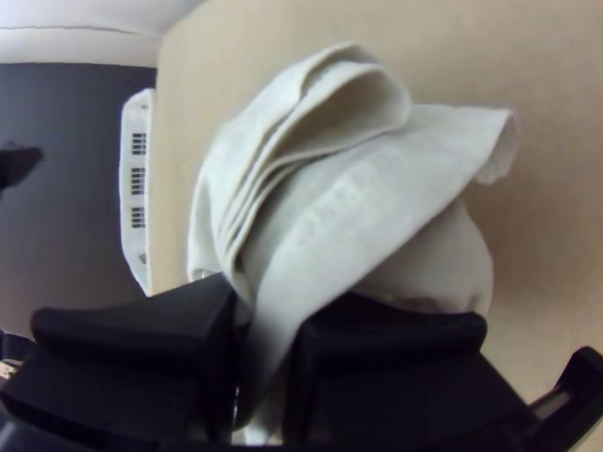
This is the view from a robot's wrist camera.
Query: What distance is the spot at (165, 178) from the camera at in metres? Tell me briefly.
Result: Measured from the camera, the spot at (165, 178) is 0.557 meters away.
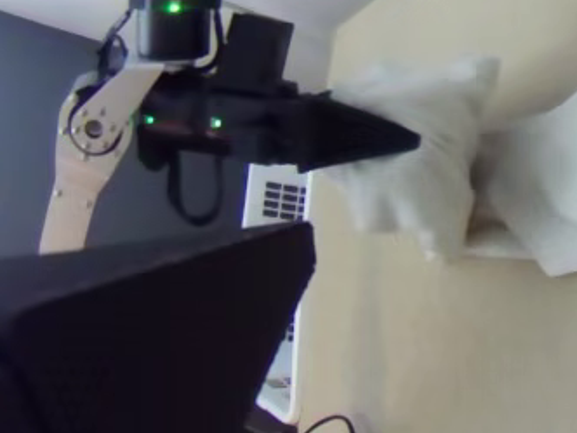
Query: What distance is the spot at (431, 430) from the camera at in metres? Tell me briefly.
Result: Measured from the camera, the spot at (431, 430) is 0.600 meters away.
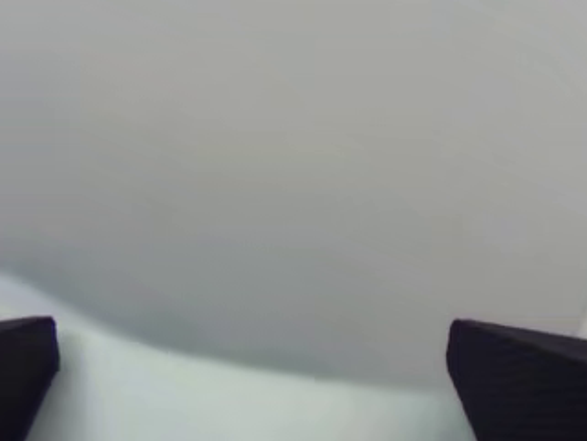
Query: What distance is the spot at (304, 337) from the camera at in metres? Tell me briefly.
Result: Measured from the camera, the spot at (304, 337) is 0.411 meters away.
